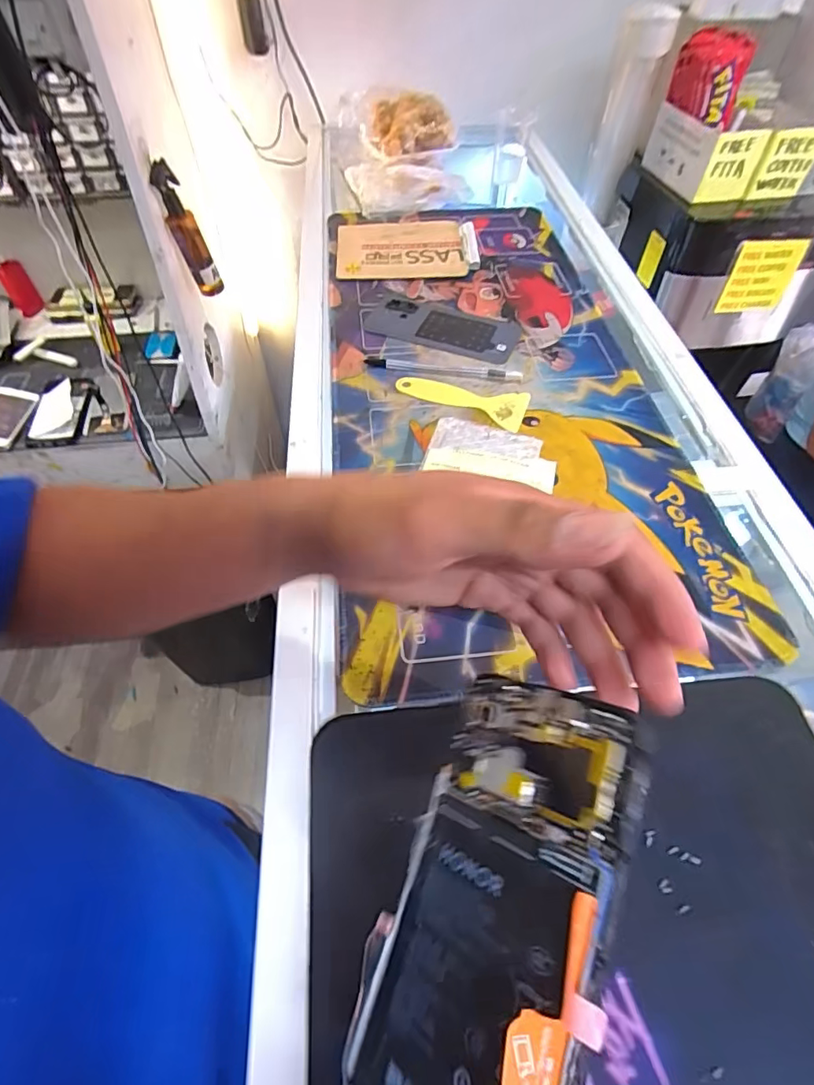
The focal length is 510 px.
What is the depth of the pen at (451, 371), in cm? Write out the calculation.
Edges: (362, 362), (522, 378)
True span across the view ≈ 16.0 cm
Span in the image = √((522 − 362)² + (378 − 362)²) = 161 px
Depth = focal length × true span ÷ span in the image = 510 × 16.0 ÷ 161 = 50.7 cm
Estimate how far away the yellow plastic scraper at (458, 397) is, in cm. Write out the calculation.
Edges: (395, 389), (528, 408)
True span across the view ≈ 12.8 cm
Span in the image = √((528 − 395)² + (408 − 389)²) = 134 px
Depth = focal length × true span ÷ span in the image = 510 × 12.8 ÷ 134 = 48.7 cm
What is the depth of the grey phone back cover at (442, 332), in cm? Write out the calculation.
Edges: (368, 312), (516, 346)
True span across the view ≈ 16.5 cm
Span in the image = √((516 − 368)² + (346 − 312)²) = 152 px
Depth = focal length × true span ÷ span in the image = 510 × 16.5 ÷ 152 = 55.4 cm
